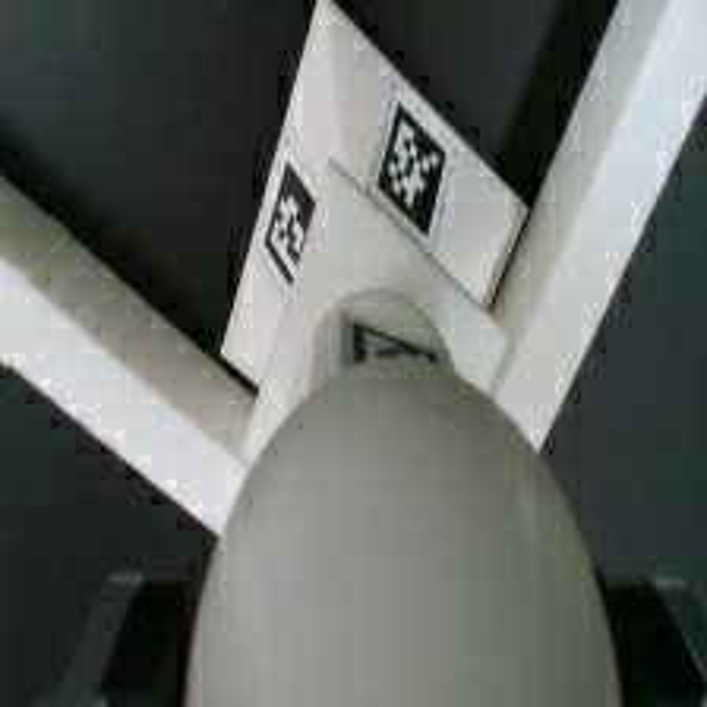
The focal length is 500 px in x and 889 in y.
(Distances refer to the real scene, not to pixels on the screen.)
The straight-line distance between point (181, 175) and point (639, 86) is 15.6 centimetres.
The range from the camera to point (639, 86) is 15.2 centimetres.
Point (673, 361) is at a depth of 20.7 centimetres.
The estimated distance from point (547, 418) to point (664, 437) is 7.9 centimetres.
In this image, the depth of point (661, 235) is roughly 19.5 centimetres.
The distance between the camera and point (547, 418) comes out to 17.3 centimetres.
